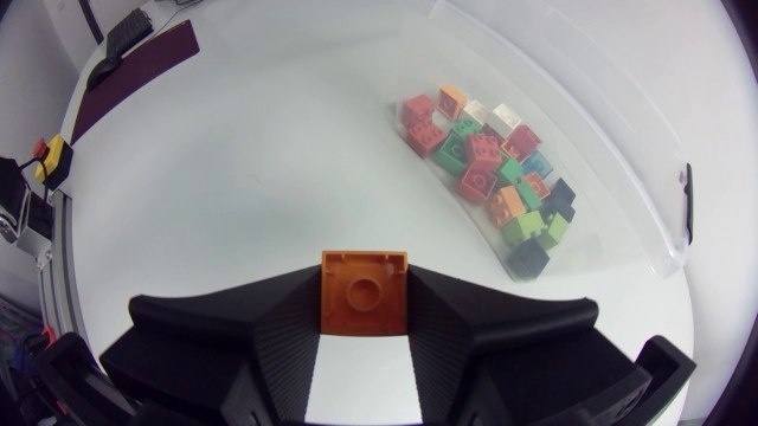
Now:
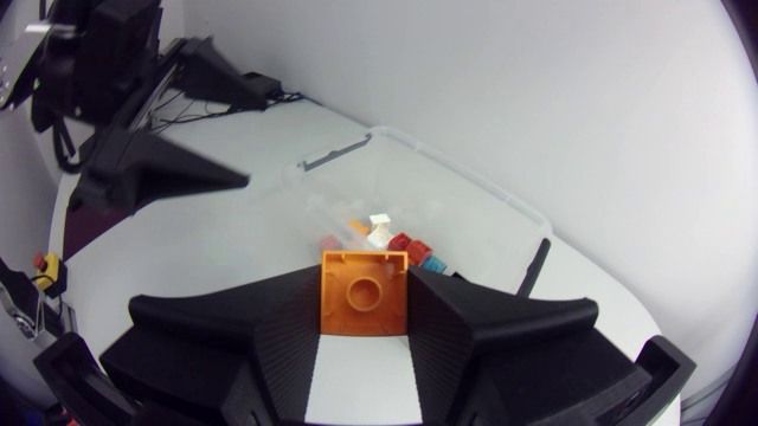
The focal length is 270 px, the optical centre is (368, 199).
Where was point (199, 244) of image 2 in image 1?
[235, 98]
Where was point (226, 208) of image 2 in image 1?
[277, 60]
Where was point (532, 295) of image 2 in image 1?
[621, 236]
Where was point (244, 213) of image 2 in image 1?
[300, 65]
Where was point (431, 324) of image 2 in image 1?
on the gripper
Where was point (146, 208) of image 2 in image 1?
[174, 68]
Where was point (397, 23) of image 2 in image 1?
out of view
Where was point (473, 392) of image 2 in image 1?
on the gripper
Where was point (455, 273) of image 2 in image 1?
[562, 181]
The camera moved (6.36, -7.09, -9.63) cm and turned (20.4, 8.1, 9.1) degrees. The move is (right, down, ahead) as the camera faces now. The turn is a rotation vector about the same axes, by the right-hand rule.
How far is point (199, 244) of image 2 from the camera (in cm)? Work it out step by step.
Match in image 1: (235, 98)
Lens distortion: too large to triangulate
Depth ≈ 40.8 cm
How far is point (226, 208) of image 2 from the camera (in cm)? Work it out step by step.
Match in image 1: (277, 60)
Lens distortion: too large to triangulate
Depth ≈ 47.9 cm
